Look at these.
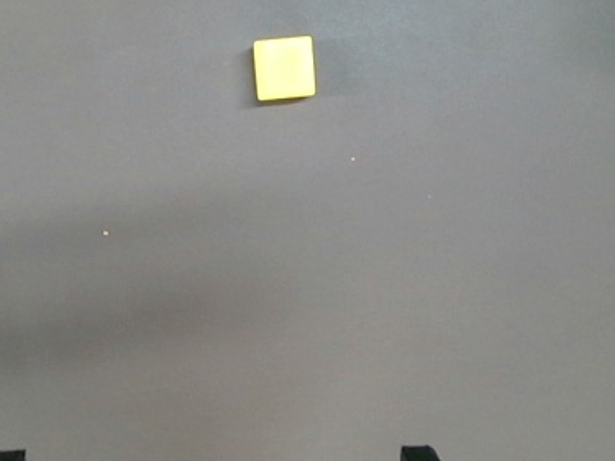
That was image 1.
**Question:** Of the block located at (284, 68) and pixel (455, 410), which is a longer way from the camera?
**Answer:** pixel (455, 410)

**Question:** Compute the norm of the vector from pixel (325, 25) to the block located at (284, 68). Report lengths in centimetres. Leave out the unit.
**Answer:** 6.9

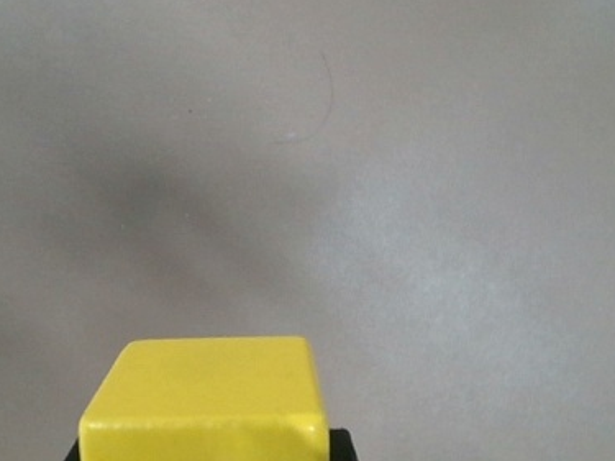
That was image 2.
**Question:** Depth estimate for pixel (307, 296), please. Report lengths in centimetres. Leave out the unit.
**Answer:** 35.6

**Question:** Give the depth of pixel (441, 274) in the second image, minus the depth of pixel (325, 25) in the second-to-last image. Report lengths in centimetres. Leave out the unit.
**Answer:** -22.0

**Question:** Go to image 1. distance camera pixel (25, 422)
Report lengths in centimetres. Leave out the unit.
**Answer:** 63.0

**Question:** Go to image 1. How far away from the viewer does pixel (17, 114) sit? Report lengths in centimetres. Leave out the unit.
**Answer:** 57.1

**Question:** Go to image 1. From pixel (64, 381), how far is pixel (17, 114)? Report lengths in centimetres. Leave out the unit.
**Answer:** 26.9

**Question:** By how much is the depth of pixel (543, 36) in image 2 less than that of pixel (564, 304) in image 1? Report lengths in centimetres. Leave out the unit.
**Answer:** 29.0

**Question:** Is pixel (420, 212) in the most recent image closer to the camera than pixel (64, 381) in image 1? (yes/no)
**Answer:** Yes

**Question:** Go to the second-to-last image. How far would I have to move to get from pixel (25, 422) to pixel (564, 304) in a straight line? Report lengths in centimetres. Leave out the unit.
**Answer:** 55.7

